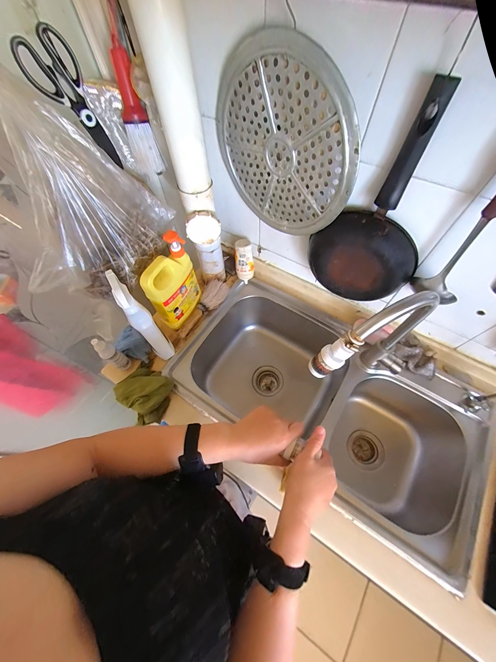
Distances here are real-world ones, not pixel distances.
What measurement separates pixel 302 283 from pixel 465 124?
0.448 metres

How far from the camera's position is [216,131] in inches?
21.37

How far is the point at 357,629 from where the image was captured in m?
0.999

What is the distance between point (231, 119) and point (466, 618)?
102.0cm

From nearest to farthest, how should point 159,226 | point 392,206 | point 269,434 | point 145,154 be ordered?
1. point 269,434
2. point 392,206
3. point 145,154
4. point 159,226

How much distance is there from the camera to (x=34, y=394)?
2.242 feet

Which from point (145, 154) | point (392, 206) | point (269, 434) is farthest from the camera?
point (145, 154)

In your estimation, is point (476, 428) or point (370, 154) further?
point (476, 428)

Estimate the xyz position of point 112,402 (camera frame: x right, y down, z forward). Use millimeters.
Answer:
(-504, 265, 926)

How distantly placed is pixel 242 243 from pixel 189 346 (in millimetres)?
335

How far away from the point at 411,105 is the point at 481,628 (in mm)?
868

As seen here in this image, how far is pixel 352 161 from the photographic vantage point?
15.95 inches

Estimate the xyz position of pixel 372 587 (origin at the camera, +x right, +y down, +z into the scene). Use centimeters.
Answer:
(52.8, 108.9, 105.7)

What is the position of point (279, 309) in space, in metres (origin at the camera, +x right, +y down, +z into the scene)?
(0.109, -0.075, 0.870)

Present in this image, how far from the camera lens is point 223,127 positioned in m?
0.520

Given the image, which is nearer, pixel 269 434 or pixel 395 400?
pixel 269 434

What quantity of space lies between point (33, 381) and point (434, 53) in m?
1.004

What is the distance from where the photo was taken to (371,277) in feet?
1.764

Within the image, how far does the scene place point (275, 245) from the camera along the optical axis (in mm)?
725

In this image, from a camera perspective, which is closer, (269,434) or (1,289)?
(269,434)

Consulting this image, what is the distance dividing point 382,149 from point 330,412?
0.551 m

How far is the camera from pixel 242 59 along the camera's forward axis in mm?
404

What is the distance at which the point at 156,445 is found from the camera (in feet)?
1.220
